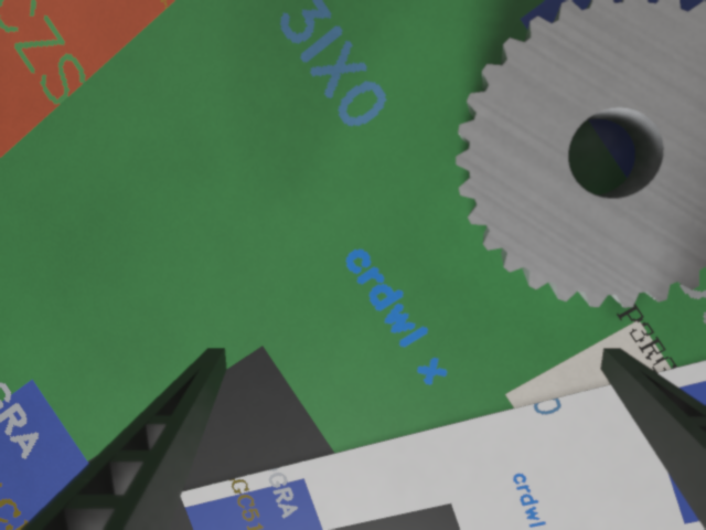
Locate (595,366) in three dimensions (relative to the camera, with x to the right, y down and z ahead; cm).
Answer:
(4.9, 2.0, 12.0)

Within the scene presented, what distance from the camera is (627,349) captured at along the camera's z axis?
118 millimetres

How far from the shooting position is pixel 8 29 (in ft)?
0.450

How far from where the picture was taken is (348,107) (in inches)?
4.85

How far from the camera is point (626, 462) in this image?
121mm

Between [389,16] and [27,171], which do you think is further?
[27,171]

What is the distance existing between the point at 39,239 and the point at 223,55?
6.3 centimetres

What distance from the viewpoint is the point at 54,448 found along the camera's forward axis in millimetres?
151

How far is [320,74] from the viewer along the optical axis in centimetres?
12.3

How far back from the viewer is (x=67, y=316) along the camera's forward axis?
0.475 ft

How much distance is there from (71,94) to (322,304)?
0.075 meters

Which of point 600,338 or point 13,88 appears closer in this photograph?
point 600,338

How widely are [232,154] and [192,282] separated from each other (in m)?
0.031

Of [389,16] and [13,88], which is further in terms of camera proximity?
[13,88]

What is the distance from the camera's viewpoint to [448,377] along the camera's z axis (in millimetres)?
127

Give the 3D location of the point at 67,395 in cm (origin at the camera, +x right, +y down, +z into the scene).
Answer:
(-7.1, 3.2, 14.8)

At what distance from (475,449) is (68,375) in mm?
99
